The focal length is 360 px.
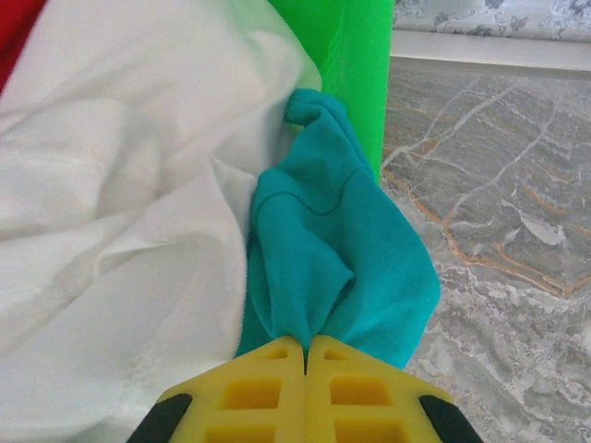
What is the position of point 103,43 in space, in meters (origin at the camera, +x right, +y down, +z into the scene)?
(-0.069, -0.063, 0.126)

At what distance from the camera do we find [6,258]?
94mm

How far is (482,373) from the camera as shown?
0.208m

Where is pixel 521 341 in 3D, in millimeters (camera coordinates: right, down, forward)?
(130, 70, 211)

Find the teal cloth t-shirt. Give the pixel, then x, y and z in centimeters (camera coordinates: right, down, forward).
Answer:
(342, 250), at (1.2, 0.8, 10.4)

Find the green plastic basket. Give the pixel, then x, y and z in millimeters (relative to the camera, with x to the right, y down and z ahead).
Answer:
(346, 55), at (19, -67, 146)

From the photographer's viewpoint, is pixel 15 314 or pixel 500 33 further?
pixel 500 33

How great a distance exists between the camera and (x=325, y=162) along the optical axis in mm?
119

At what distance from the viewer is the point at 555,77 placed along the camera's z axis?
0.236m

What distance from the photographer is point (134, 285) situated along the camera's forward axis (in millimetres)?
103

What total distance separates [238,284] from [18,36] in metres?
0.122

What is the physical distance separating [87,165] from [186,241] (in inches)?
1.46

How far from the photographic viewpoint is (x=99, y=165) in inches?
4.22

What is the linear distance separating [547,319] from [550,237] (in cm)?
4.9

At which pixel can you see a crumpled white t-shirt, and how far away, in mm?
[121,185], 114 mm

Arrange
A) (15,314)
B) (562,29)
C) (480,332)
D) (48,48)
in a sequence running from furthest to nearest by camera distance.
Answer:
(562,29) > (480,332) > (48,48) > (15,314)

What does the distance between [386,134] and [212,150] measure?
0.138 m

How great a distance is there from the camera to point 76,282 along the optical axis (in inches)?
4.06

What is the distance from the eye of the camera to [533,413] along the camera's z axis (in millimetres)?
204

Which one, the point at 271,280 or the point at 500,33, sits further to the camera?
the point at 500,33
